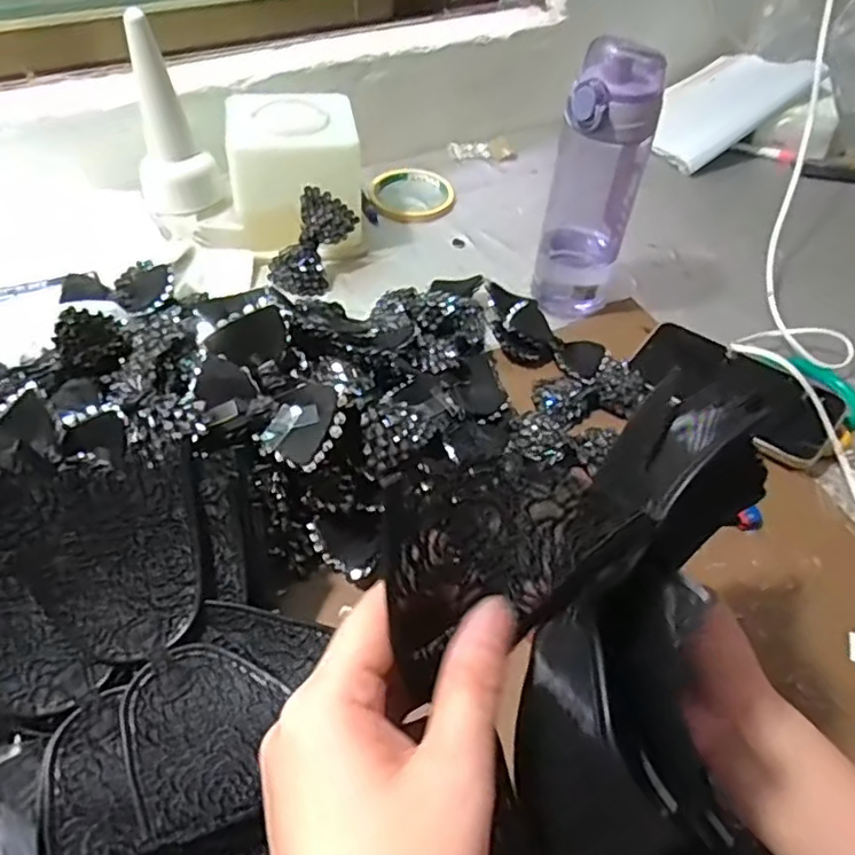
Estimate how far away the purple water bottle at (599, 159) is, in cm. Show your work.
Opposite edges: (628, 40), (558, 318)
Real span ≈ 23.8 cm
Span in pixels = √((628 - 558)² + (318 - 40)²) = 287 px
Focal length ≈ 680 px
Depth = focal length × real span / span in pixels = 680 × 23.8 / 287 = 56.4 cm
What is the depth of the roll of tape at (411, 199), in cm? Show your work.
Opposite edges: (366, 195), (455, 195)
Real span ≈ 9.7 cm
Span in pixels = 455 - 366 = 89 px
Depth = focal length × real span / span in pixels = 680 × 9.7 / 89 = 74.1 cm
